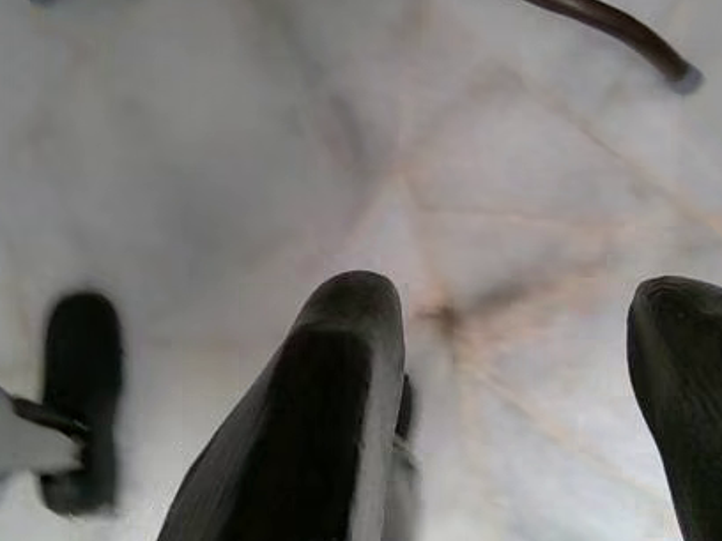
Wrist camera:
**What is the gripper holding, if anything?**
The gripper is not holding anything between its fingers.

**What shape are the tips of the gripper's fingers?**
The tips of the gripper's fingers are rounded.

**i need the depth for the surface at column 714, row 331**
Approx. 2.9 inches.

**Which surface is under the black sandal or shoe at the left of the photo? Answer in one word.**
Floor

**Where along the depth axis is the surface at column 476, row 335, counting from the camera?**
Approx. 25.4 inches.

**camera to the pale marble floor @ column 427, row 149 distance pls**
Approx. 26.3 inches.

